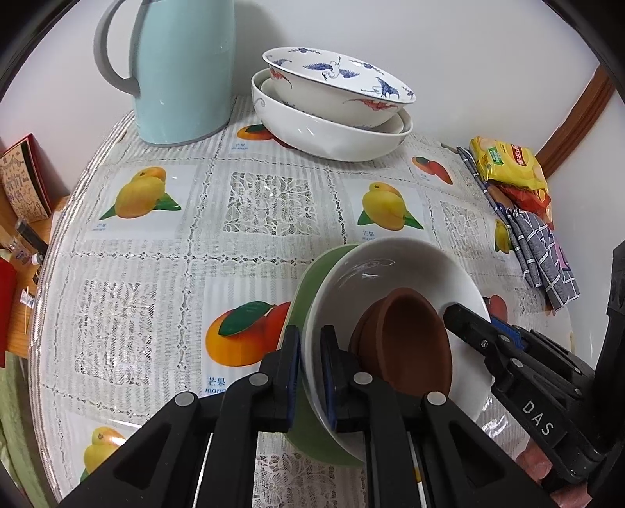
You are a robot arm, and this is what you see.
Input: Can you tell how far pixel column 269, row 104 is from the camera? I need it in centimeters. Leave out the unit.
Output: 18
Input: Estimate the camera's range to pixel column 279, row 298. I need it in centimeters. Leave out the unit.
Output: 17
Input: Pixel column 386, row 106 is how far from the camera? I need it in centimeters. Leave out the unit.
Output: 18
Input: please estimate depth for pixel column 485, row 170
I need it in centimeters. Leave out the unit.
Output: 33
Input: How far from the camera would you say pixel column 460, row 448 is? I need it in centimeters. Leave out the unit.
Output: 5
Input: How far off is pixel column 375, row 449 from whoever took this picture? I need it in centimeters. Leave out the unit.
Output: 5
Input: How far is pixel column 460, row 448 located from pixel column 375, row 449? I need it in centimeters. Leave out the unit.
Output: 3
Input: From where this photo was taken, how far away is pixel column 143, row 234? I need it in centimeters. Leave out the unit.
Output: 16
